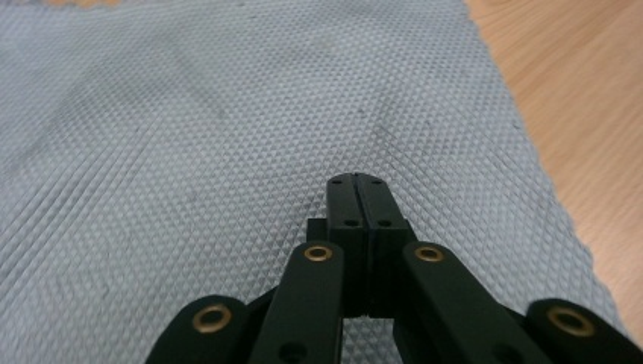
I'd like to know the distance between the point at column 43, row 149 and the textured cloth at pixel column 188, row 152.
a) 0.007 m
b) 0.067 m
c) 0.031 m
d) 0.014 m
b
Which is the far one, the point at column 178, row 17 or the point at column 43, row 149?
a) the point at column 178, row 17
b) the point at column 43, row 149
a
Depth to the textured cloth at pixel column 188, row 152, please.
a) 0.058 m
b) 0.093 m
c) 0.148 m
c
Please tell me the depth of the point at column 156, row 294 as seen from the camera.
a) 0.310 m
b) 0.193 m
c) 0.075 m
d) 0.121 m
d
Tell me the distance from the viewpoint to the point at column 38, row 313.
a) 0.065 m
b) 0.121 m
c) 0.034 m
b
